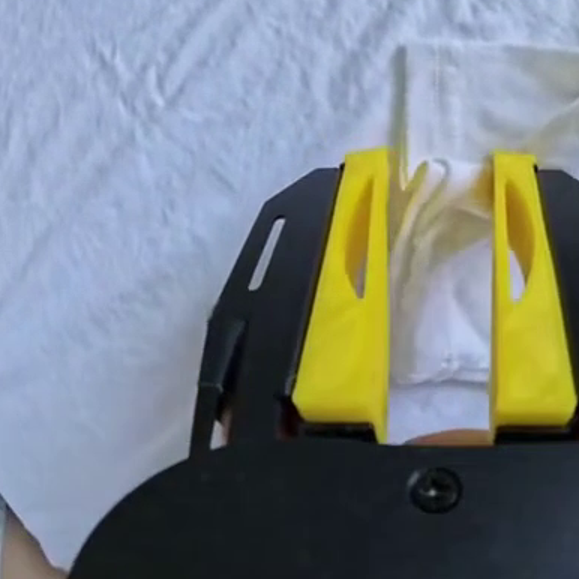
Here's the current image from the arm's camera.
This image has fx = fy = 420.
distance from camera to point column 213, row 123?
Answer: 10.8 inches
Note to self: check how much farther point column 192, row 357 is from the camera than point column 563, row 107.
Answer: 3.5 inches
is point column 107, row 108 more distant from the lens than point column 279, row 96
Answer: yes
